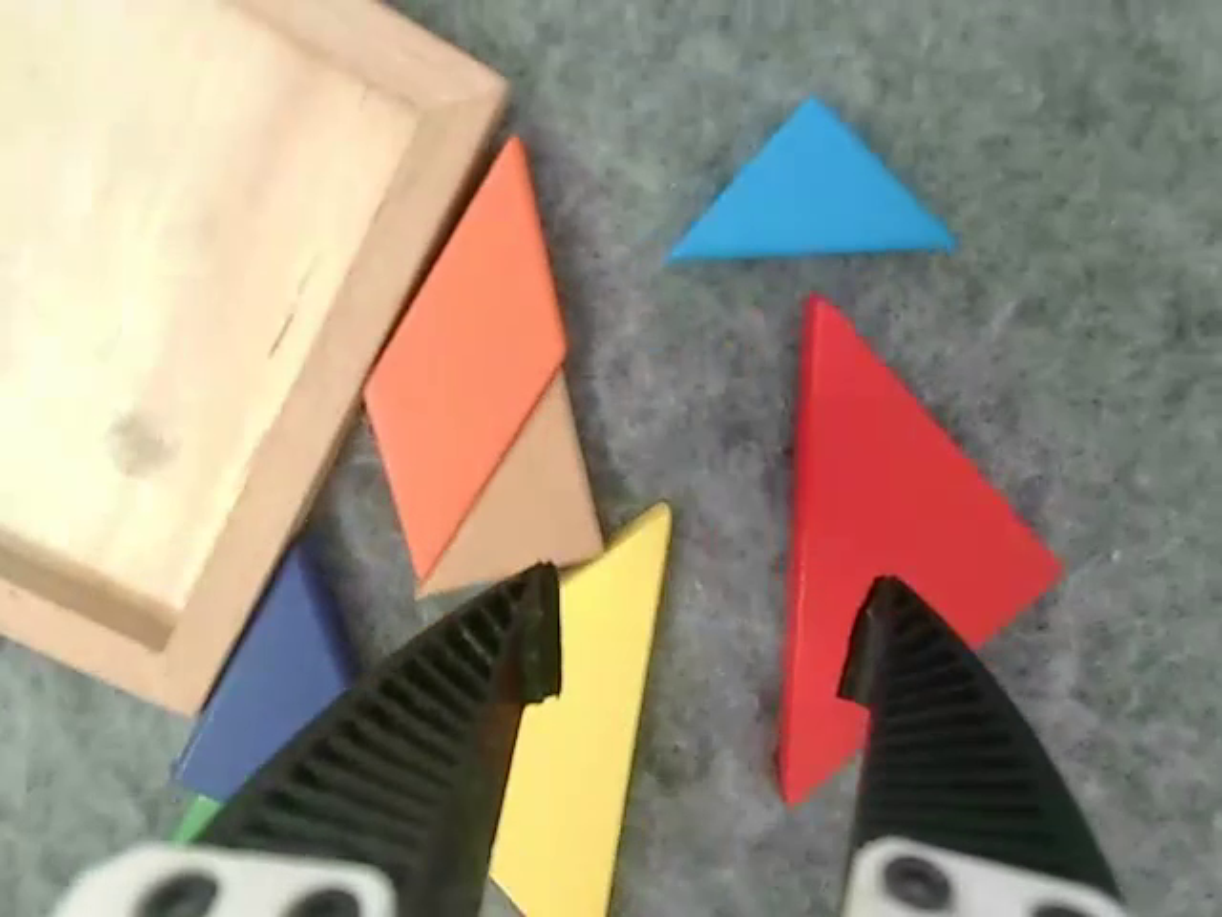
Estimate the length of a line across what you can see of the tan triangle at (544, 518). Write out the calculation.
Real size ≈ 2.3 cm
Edges: (489, 482), (596, 553)
Size in the image = √((596 - 489)² + (553 - 482)²) = 128 px
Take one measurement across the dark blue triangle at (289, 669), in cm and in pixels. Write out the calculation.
Real size ≈ 4.4 cm
Edges: (218, 801), (331, 593)
Size in the image = √((331 - 218)² + (801 - 593)²) = 237 px
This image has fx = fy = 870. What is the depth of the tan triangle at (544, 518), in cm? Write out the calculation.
Depth = focal length · real size / size in the image = 870 · 2.3 / 128 = 15.6 cm
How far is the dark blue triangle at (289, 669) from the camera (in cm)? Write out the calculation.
Depth = focal length · real size / size in the image = 870 · 4.4 / 237 = 16.2 cm
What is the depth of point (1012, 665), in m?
0.170
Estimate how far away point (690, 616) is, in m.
0.166
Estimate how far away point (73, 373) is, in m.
0.150
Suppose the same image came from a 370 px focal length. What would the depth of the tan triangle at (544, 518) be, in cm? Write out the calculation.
Depth = focal length · real size / size in the image = 370 · 2.3 / 128 = 6.6 cm
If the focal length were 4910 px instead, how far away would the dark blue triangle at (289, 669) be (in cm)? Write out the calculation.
Depth = focal length · real size / size in the image = 4910 · 4.4 / 237 = 91.2 cm
